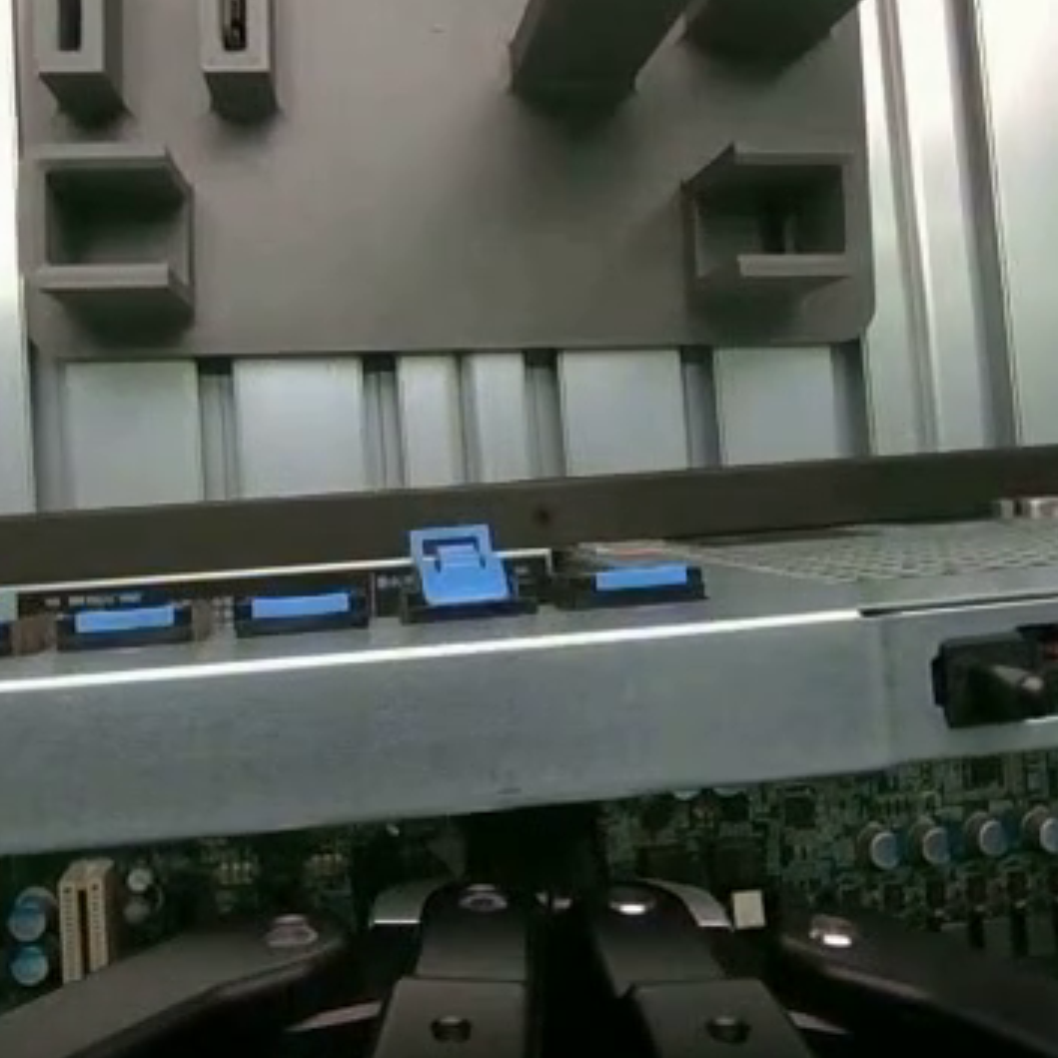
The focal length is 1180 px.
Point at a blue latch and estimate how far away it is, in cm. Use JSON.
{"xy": [460, 570], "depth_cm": 15.4}
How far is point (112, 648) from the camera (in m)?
0.13
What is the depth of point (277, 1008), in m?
0.09
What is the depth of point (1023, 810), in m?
0.28
